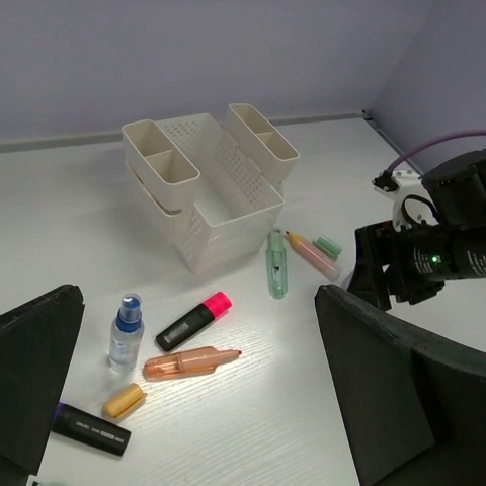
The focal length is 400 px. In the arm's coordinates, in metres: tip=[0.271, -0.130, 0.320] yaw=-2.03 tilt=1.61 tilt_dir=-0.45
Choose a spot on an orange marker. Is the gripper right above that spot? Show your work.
Orange marker: pixel (203, 359)
Where the gripper would land: (137, 473)
Offset right in the picture ≈ 0.059 m
Offset up in the picture ≈ 0.115 m
Picture right, in the arm's axes = (cos(yaw), sin(yaw)) = (cos(-2.03), sin(-2.03)) = (-0.443, -0.896)
Picture up, in the arm's axes = (-sin(yaw), cos(yaw)) = (0.896, -0.443)
Move = offset right × picture right + offset up × picture up = 0.059 × (-0.443, -0.896) + 0.115 × (0.896, -0.443) = (0.077, -0.104) m
New position = tip + move = (0.271, -0.130) + (0.077, -0.104) = (0.348, -0.234) m
Length of the move = √(0.077² + (-0.104)²) = 0.129 m
Lined up (within 0.02 m)? 0.129 ≥ 0.02, so no
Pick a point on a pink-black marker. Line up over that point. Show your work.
Pink-black marker: pixel (193, 321)
Where the gripper would land: (137, 473)
Offset right in the picture ≈ 0.046 m
Offset up in the picture ≈ 0.161 m
Picture right, in the arm's axes = (cos(yaw), sin(yaw)) = (cos(-2.03), sin(-2.03)) = (-0.443, -0.896)
Picture up, in the arm's axes = (-sin(yaw), cos(yaw)) = (0.896, -0.443)
Move = offset right × picture right + offset up × picture up = 0.046 × (-0.443, -0.896) + 0.161 × (0.896, -0.443) = (0.124, -0.113) m
New position = tip + move = (0.271, -0.130) + (0.124, -0.113) = (0.395, -0.243) m
Length of the move = √(0.124² + (-0.113)²) = 0.168 m
Lined up before the move (within 0.02 m)? 0.168 ≥ 0.02, so no
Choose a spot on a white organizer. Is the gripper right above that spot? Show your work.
White organizer: pixel (216, 228)
Where the gripper would land: (137, 473)
Offset right in the picture ≈ 0.057 m
Offset up in the picture ≈ 0.242 m
Picture right, in the arm's axes = (cos(yaw), sin(yaw)) = (cos(-2.03), sin(-2.03)) = (-0.443, -0.896)
Picture up, in the arm's axes = (-sin(yaw), cos(yaw)) = (0.896, -0.443)
Move = offset right × picture right + offset up × picture up = 0.057 × (-0.443, -0.896) + 0.242 × (0.896, -0.443) = (0.192, -0.158) m
New position = tip + move = (0.271, -0.130) + (0.192, -0.158) = (0.463, -0.288) m
Length of the move = √(0.192² + (-0.158)²) = 0.249 m
Lined up (within 0.02 m)? 0.249 ≥ 0.02, so no
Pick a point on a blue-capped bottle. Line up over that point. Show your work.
Blue-capped bottle: pixel (128, 323)
Where the gripper would land: (137, 473)
Offset right in the picture ≈ -0.028 m
Offset up in the picture ≈ 0.100 m
Picture right, in the arm's axes = (cos(yaw), sin(yaw)) = (cos(-2.03), sin(-2.03)) = (-0.443, -0.896)
Picture up, in the arm's axes = (-sin(yaw), cos(yaw)) = (0.896, -0.443)
Move = offset right × picture right + offset up × picture up = -0.028 × (-0.443, -0.896) + 0.100 × (0.896, -0.443) = (0.102, -0.019) m
New position = tip + move = (0.271, -0.130) + (0.102, -0.019) = (0.373, -0.149) m
Length of the move = √(0.102² + (-0.019)²) = 0.104 m
Lined up before the move (within 0.02 m)? 0.104 ≥ 0.02, so no
